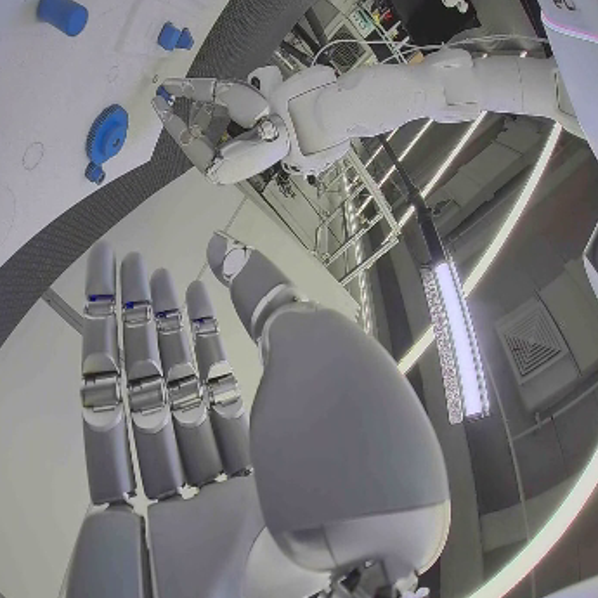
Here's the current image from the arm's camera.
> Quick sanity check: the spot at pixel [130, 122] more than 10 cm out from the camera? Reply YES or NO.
YES
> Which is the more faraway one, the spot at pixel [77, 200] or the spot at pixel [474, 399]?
spot at pixel [474, 399]
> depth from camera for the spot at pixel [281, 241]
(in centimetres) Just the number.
125.4
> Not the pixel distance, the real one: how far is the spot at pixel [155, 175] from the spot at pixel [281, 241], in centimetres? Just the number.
84.0
